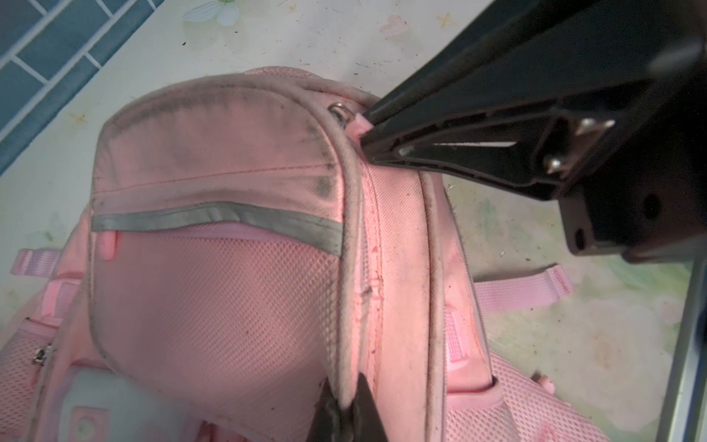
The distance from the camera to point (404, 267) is 0.102 m.
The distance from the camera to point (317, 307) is 0.086 m.
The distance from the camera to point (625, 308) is 0.220 m.
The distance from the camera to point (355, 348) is 0.077 m.
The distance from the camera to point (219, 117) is 0.101 m.
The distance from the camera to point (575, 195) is 0.089 m.
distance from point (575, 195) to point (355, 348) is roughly 0.094 m
